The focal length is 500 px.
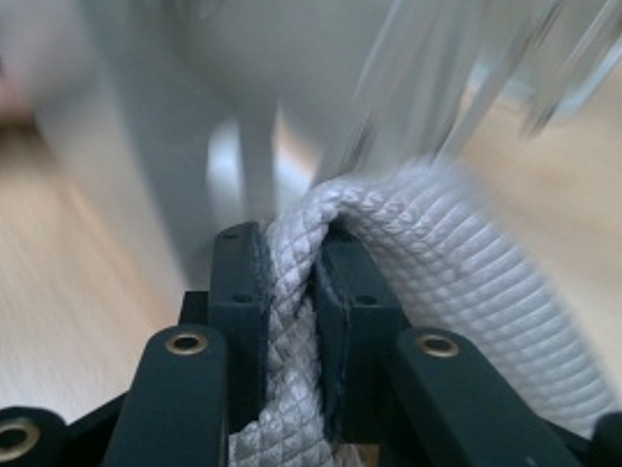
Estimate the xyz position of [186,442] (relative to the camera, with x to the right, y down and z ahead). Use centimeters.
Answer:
(-1.3, 2.3, 5.2)

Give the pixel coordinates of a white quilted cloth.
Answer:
[458, 278]

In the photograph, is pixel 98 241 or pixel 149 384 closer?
pixel 149 384

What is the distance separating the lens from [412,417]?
65mm

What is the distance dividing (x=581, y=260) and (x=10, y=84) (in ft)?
0.837

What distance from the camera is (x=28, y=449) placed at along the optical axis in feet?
0.172

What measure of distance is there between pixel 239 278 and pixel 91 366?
0.135m

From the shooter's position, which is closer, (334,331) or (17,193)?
(334,331)

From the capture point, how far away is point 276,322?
9.2 cm

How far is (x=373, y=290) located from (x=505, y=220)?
0.167 m

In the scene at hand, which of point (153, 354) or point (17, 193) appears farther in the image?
point (17, 193)

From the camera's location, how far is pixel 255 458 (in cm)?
7.7

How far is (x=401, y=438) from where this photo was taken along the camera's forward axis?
7.2 centimetres

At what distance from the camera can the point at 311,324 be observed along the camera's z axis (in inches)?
3.68

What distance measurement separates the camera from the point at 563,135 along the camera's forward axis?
0.263m

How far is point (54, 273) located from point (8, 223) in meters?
0.044

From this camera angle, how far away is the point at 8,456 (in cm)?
5.1

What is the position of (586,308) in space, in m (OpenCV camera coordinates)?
(0.104, 0.029, 0.207)
